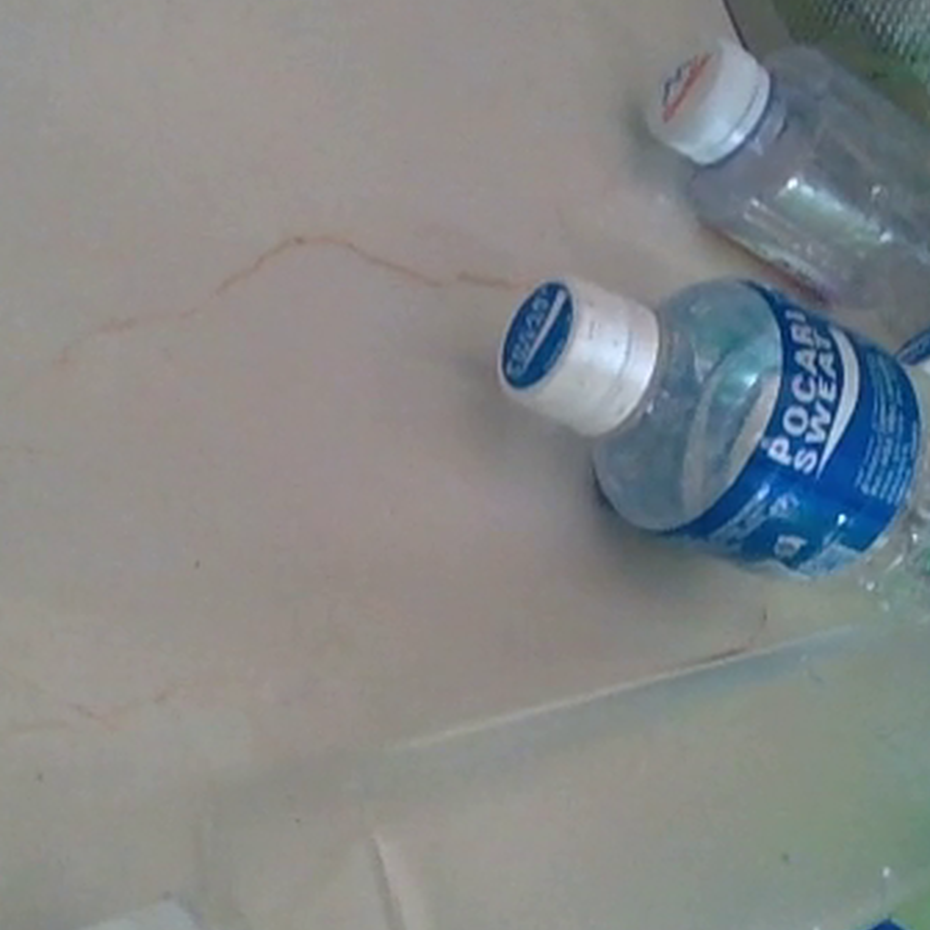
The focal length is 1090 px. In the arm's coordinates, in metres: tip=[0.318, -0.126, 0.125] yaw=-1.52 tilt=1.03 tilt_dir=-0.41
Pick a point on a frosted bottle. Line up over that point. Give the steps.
Frosted bottle: at (668, 859)
Spot straight below the gripper: (68, 888)
Gap right in the picture ≈ 0.078 m
Gap up in the picture ≈ 0.004 m
Picture right, in the arm's axes = (cos(yaw), sin(yaw)) = (cos(-1.52), sin(-1.52)) = (0.051, -0.999)
Picture up, in the arm's axes = (-sin(yaw), cos(yaw)) = (0.999, 0.051)
Move = gap right × picture right + gap up × picture up = 0.078 × (0.051, -0.999) + 0.004 × (0.999, 0.051) = (0.008, -0.078) m
Target = tip + move = (0.318, -0.126) + (0.008, -0.078) = (0.326, -0.204) m
Length of the move = √(0.008² + (-0.078)²) = 0.078 m
Lined up before moving (within 0.02 m)? 0.078 ≥ 0.02, so no
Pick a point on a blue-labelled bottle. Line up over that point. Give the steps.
Blue-labelled bottle: at (779, 430)
Spot straight below the gripper: (68, 888)
Gap right in the picture ≈ 0.116 m
Gap up in the picture ≈ 0.087 m
Picture right, in the arm's axes = (cos(yaw), sin(yaw)) = (cos(-1.52), sin(-1.52)) = (0.051, -0.999)
Picture up, in the arm's axes = (-sin(yaw), cos(yaw)) = (0.999, 0.051)
Move = gap right × picture right + gap up × picture up = 0.116 × (0.051, -0.999) + 0.087 × (0.999, 0.051) = (0.093, -0.111) m
Target = tip + move = (0.318, -0.126) + (0.093, -0.111) = (0.411, -0.237) m
Length of the move = √(0.093² + (-0.111)²) = 0.145 m
Lined up before moving (within 0.02 m)? 0.145 ≥ 0.02, so no
